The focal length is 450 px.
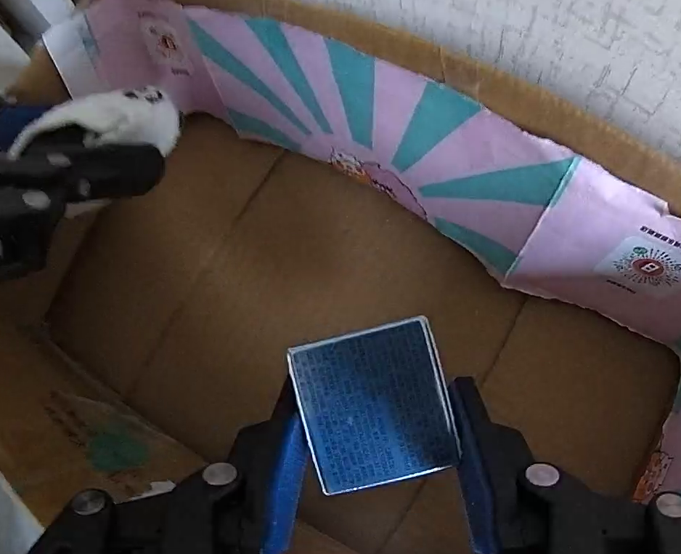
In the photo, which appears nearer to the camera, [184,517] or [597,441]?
[184,517]

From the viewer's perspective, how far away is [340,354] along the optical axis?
4.03 inches

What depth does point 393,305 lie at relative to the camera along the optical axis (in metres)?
0.245

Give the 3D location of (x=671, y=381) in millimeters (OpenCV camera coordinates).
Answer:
(206, 68, 218)

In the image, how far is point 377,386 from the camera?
99 mm

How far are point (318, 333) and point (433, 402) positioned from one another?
0.502 ft

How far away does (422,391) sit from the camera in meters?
0.097

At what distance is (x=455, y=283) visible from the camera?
0.247 metres

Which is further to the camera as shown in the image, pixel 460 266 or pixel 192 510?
pixel 460 266

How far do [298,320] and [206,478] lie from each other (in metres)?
0.176

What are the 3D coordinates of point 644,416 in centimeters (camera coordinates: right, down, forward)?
(18.2, 8.6, 21.5)

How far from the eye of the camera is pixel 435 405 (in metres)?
0.096

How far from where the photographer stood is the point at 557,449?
0.702 feet

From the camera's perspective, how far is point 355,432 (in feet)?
0.314

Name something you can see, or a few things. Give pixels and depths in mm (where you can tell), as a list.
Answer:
- sock (115, 110)
- small shiny blue box (372, 406): 97 mm

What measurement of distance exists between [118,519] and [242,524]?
0.024 metres
